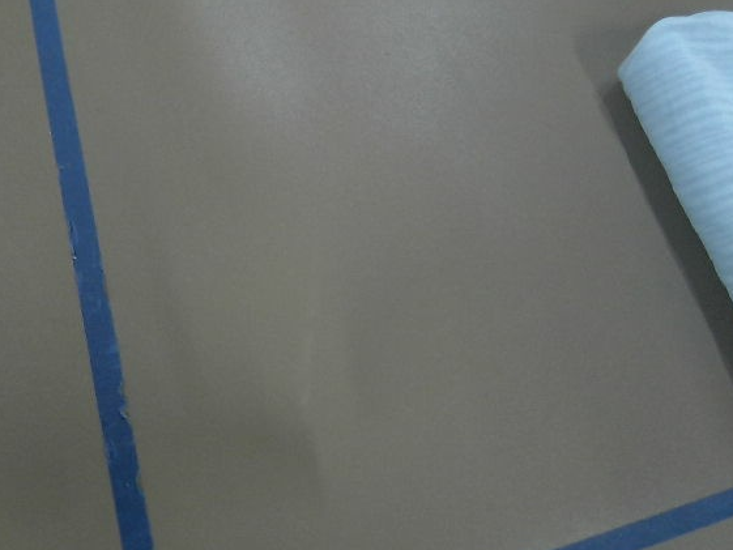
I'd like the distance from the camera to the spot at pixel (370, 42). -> 26.5 centimeters
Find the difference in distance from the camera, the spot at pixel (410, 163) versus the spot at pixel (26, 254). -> 3.5 centimeters
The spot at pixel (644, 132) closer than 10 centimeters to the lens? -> no
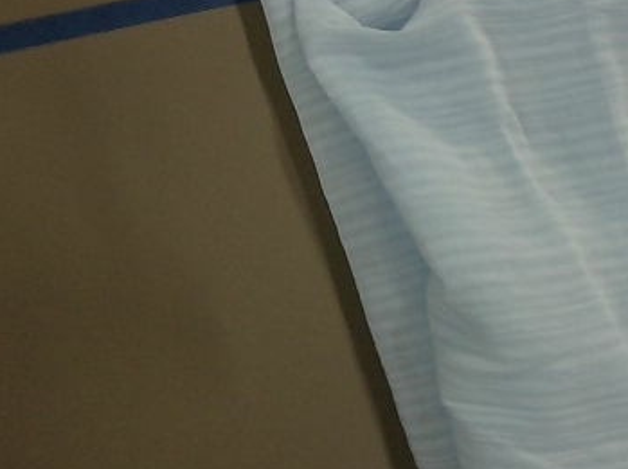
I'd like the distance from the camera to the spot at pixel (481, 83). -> 28.9 centimeters
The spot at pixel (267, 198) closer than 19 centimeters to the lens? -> no
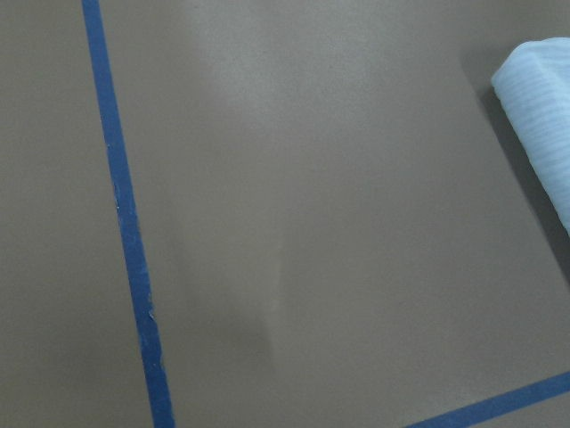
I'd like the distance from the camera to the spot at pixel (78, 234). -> 21.7 centimeters
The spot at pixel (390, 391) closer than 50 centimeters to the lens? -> yes
